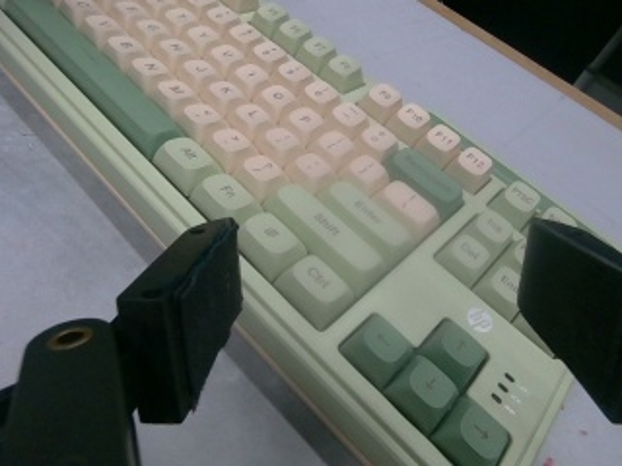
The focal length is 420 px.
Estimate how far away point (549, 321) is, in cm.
8.7
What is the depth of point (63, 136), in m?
0.182
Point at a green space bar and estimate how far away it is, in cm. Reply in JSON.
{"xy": [142, 121], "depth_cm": 16.5}
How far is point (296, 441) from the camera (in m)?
0.134
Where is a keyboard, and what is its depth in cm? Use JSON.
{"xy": [228, 121], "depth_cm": 18.4}
